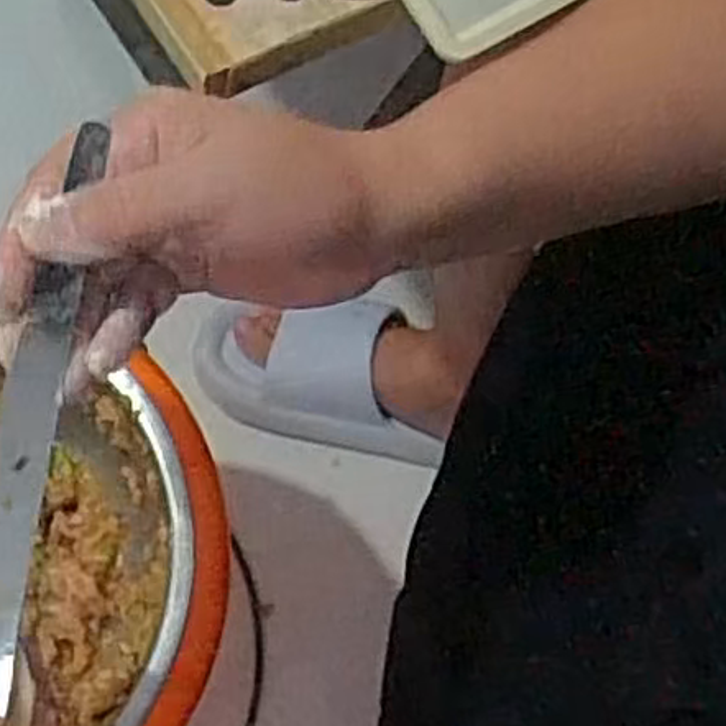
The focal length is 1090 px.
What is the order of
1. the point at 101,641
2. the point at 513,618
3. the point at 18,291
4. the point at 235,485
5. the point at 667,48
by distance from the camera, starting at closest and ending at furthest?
1. the point at 18,291
2. the point at 667,48
3. the point at 101,641
4. the point at 513,618
5. the point at 235,485

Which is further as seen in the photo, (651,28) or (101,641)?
(101,641)

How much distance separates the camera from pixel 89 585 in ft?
1.542

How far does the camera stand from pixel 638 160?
0.368 m

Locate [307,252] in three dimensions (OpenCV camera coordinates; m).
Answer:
(-0.016, -0.033, 0.319)

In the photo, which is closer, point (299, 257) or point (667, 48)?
point (299, 257)

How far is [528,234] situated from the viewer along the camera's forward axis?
0.375m

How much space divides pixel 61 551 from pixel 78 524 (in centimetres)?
1.7

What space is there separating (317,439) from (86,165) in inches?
21.49

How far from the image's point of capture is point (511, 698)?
0.538 meters

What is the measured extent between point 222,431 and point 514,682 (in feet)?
1.154

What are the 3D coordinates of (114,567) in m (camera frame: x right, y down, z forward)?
(-0.111, 0.091, 0.482)

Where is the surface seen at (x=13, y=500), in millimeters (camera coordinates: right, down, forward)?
(-100, 40, 308)

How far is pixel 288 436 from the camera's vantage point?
0.837 metres

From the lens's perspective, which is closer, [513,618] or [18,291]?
[18,291]

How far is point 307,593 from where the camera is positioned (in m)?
0.811

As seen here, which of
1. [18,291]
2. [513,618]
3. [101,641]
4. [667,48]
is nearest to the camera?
[18,291]

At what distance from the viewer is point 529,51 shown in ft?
1.187

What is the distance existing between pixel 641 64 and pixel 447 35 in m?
0.063

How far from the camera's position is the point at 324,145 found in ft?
1.046

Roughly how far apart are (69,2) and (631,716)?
2.824ft

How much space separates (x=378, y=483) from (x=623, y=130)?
0.513 meters

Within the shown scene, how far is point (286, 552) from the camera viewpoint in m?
0.816
